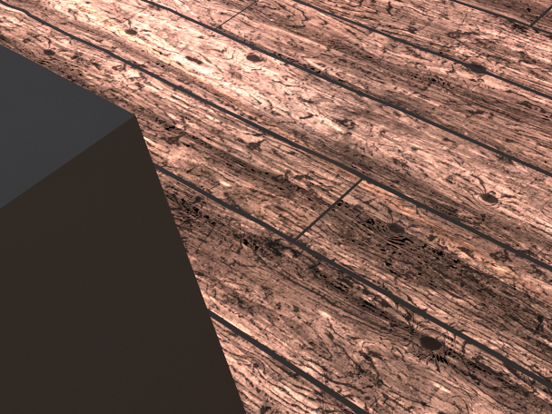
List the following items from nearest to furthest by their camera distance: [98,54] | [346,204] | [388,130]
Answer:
1. [346,204]
2. [388,130]
3. [98,54]

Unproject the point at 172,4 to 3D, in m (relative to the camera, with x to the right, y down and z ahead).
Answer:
(-0.26, -0.51, 2.04)

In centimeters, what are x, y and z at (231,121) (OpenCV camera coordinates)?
(-9, -18, 170)

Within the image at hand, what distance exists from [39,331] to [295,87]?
1.31m

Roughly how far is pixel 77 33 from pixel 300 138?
0.69 meters

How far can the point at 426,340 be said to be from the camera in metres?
1.29

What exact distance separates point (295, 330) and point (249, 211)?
28 cm

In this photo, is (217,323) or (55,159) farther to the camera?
(217,323)

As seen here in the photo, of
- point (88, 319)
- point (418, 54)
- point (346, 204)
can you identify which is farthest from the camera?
point (418, 54)

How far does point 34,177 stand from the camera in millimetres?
441

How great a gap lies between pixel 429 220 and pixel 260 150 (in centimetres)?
38

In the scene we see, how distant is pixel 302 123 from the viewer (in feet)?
5.50

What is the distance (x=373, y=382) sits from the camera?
1.25m

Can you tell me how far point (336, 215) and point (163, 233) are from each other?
96cm

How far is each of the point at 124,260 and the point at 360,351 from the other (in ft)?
2.68

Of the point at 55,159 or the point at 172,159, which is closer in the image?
the point at 55,159

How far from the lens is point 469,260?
4.54ft

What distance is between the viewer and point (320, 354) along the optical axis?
1.29 metres

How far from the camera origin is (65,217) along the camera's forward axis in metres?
0.47

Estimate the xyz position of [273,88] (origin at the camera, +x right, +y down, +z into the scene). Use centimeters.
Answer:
(0, -26, 177)

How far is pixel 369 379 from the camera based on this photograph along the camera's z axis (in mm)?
1255

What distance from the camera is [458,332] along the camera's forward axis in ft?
4.23
